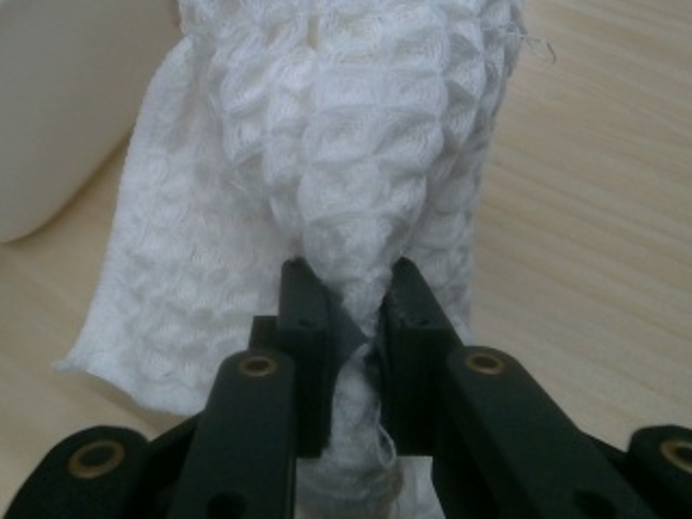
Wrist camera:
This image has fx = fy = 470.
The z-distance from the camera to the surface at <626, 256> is 19.6cm.
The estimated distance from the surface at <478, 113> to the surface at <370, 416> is 6.2cm.
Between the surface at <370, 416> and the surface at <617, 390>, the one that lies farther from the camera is the surface at <617, 390>.
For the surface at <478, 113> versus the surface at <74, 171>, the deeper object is the surface at <74, 171>.
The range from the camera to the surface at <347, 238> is 8.5cm.
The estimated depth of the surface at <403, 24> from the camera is 8.5cm.
